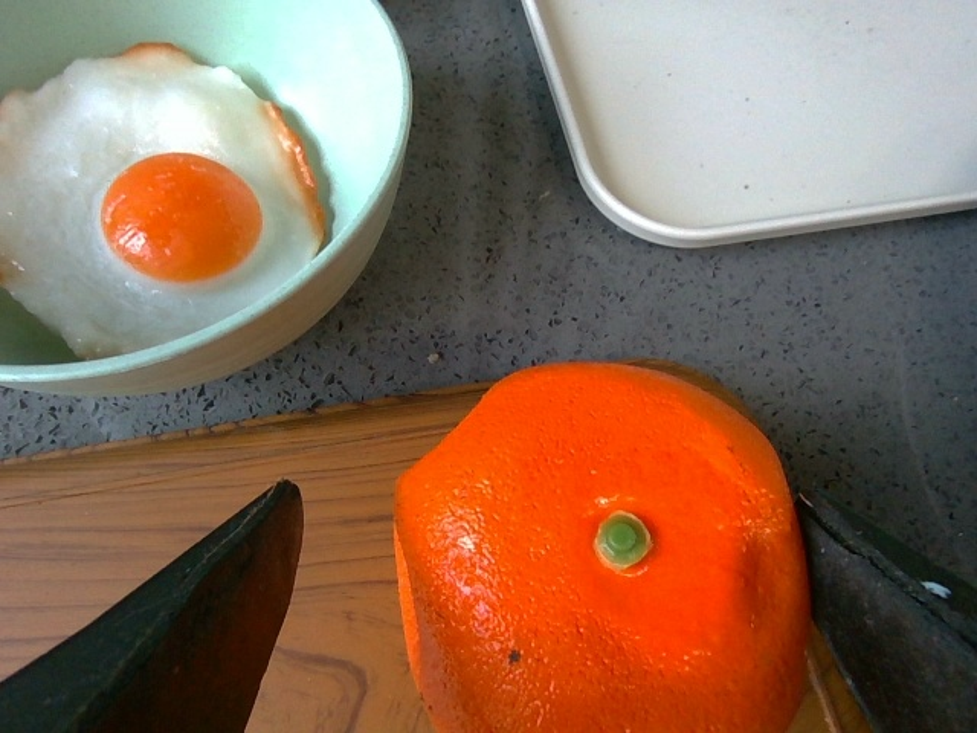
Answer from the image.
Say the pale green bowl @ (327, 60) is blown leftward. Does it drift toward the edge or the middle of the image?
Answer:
the edge
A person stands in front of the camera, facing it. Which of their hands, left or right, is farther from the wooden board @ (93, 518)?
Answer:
left
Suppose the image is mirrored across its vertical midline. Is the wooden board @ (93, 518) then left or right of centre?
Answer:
right
